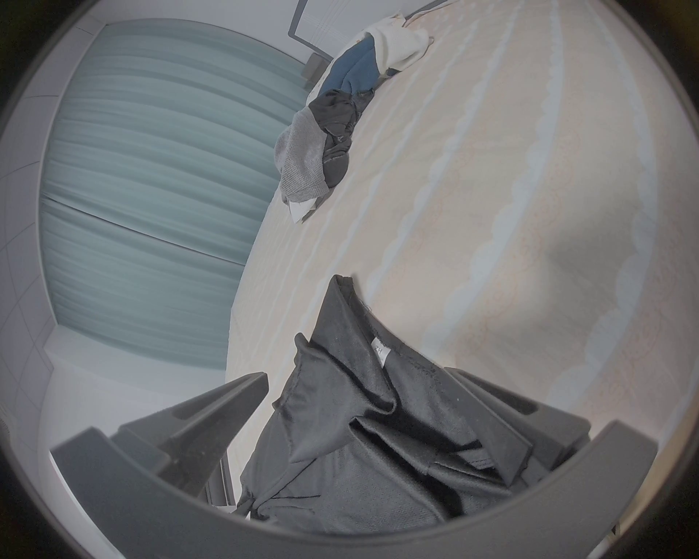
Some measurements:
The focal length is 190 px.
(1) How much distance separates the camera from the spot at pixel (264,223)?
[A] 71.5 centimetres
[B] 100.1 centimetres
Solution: [B] 100.1 centimetres
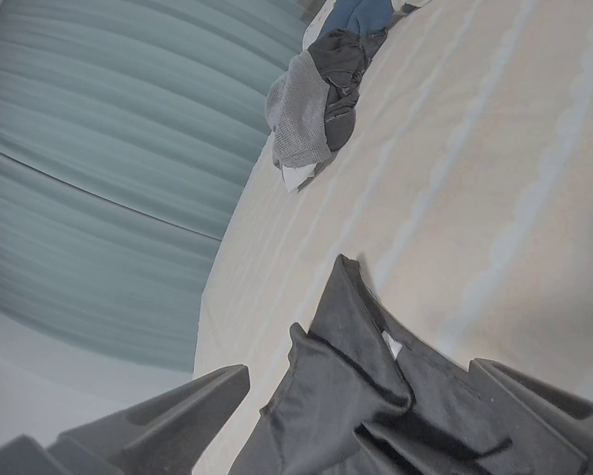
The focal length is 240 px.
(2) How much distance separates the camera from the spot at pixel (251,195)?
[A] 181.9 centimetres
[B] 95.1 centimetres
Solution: [B] 95.1 centimetres
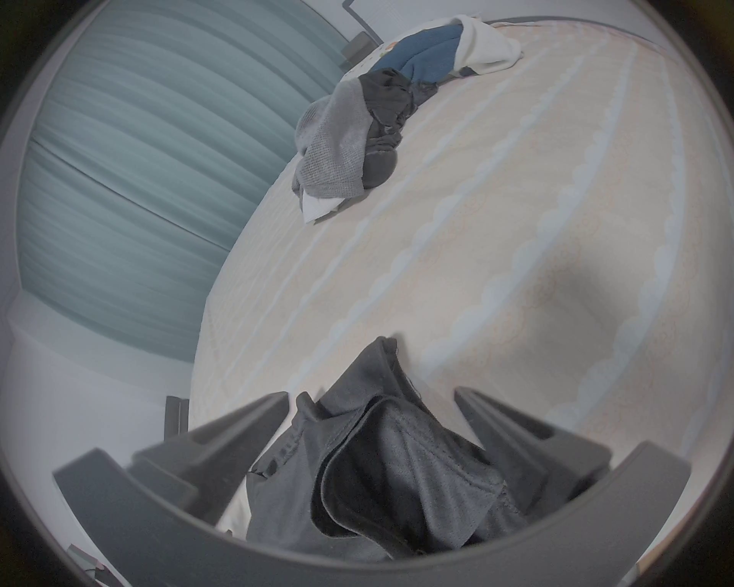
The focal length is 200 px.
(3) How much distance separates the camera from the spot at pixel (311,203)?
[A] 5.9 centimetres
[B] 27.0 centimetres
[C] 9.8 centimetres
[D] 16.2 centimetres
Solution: [B] 27.0 centimetres
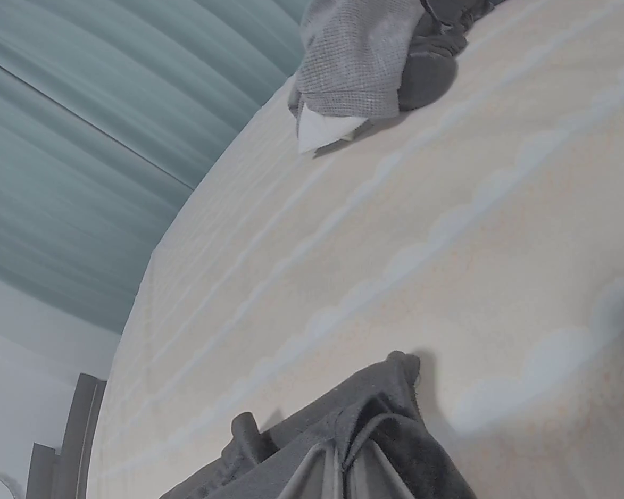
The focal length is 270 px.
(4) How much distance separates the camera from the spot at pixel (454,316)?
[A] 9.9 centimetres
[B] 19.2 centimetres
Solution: [A] 9.9 centimetres
